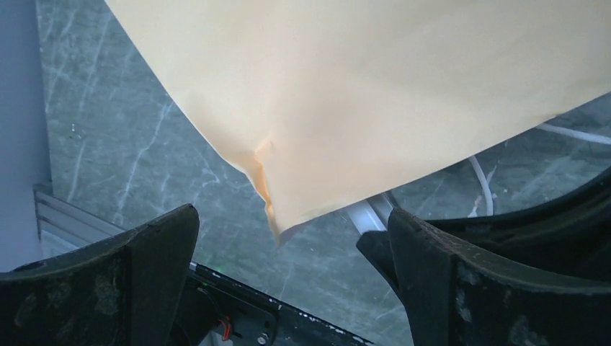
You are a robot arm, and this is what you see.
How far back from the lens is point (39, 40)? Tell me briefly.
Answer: Along the camera's viewing axis, point (39, 40) is 0.365 metres out.
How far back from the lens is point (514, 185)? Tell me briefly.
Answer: Along the camera's viewing axis, point (514, 185) is 0.245 metres out.
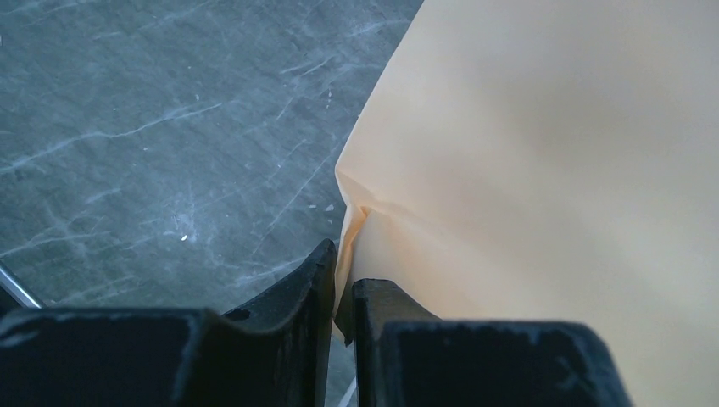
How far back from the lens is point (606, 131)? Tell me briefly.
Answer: Along the camera's viewing axis, point (606, 131) is 0.278 metres out.
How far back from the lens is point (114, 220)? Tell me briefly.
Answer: Along the camera's viewing axis, point (114, 220) is 0.273 metres out.
